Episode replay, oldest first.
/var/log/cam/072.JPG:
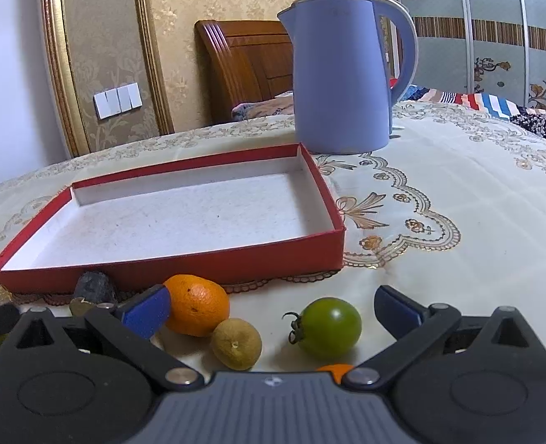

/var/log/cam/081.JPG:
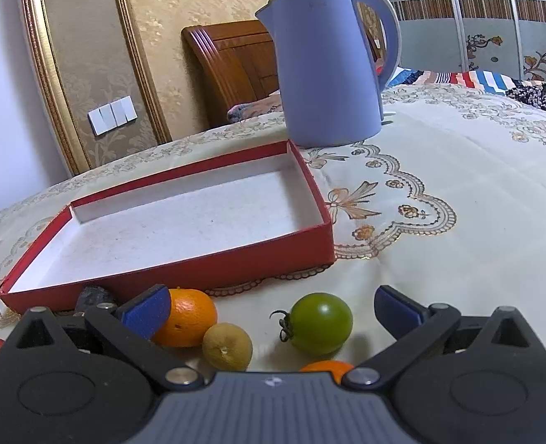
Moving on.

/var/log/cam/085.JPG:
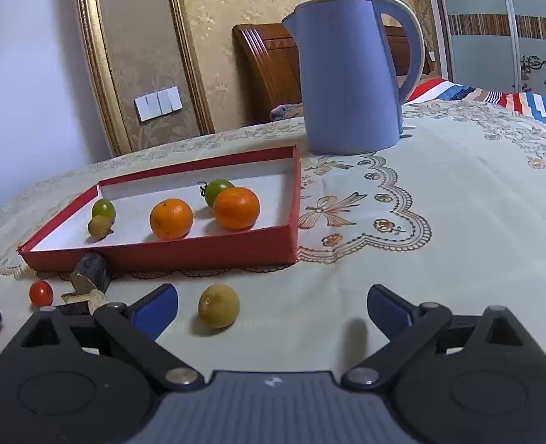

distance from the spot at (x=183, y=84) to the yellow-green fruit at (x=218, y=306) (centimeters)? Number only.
109.4
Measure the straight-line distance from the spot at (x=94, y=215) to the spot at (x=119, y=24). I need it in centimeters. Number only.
90.5
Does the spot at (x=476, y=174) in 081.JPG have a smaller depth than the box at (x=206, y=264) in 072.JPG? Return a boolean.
false
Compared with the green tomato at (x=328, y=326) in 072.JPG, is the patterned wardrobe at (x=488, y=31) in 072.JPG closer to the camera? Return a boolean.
false
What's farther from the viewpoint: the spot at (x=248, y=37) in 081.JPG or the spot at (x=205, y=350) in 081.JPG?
spot at (x=248, y=37) in 081.JPG
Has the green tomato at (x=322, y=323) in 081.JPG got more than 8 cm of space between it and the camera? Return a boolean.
true
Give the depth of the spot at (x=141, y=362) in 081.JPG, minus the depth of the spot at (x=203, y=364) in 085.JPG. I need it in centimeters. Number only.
-10.1
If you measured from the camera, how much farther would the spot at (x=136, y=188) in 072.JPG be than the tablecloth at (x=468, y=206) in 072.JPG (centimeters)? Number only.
10.5
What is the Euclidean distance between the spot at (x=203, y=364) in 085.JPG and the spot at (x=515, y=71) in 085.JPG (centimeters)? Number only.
360.9
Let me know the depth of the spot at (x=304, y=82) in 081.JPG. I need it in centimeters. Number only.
38.8
